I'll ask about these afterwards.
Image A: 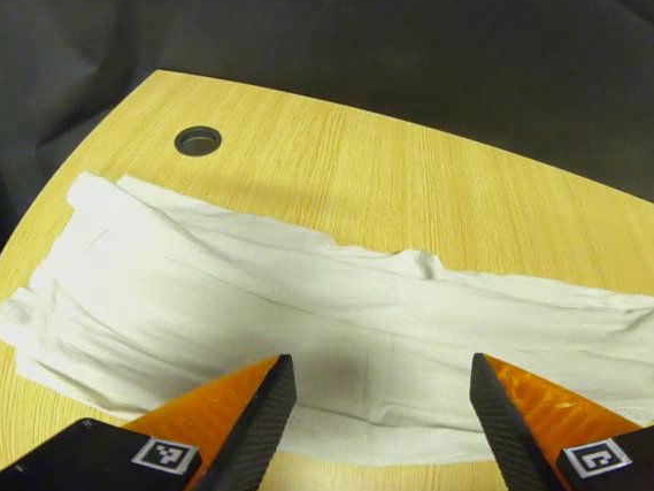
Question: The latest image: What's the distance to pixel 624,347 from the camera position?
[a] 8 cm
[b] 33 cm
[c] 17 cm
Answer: b

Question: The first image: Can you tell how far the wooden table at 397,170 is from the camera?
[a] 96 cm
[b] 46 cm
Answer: b

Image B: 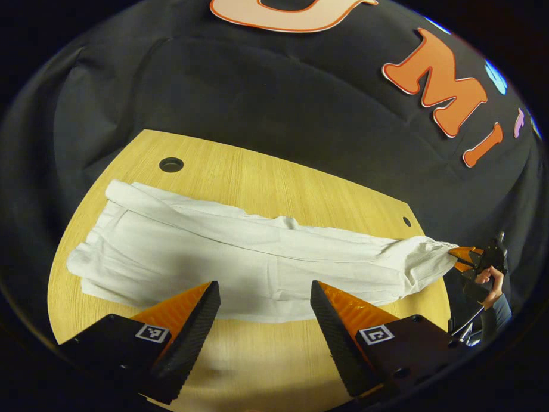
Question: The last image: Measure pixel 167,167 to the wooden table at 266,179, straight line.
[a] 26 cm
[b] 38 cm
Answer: a

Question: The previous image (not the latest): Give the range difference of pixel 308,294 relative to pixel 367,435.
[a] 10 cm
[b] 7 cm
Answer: b

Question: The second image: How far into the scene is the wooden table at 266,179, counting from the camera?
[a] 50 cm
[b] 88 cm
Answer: a

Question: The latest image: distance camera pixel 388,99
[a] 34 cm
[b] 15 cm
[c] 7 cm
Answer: a

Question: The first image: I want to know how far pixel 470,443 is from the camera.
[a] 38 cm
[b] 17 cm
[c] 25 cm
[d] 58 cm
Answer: c

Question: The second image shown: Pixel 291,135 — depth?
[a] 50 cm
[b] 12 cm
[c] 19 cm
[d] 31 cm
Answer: a

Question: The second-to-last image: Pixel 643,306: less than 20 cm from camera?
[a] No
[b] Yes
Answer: a

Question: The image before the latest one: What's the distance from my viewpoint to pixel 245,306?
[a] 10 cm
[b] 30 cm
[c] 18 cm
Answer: b

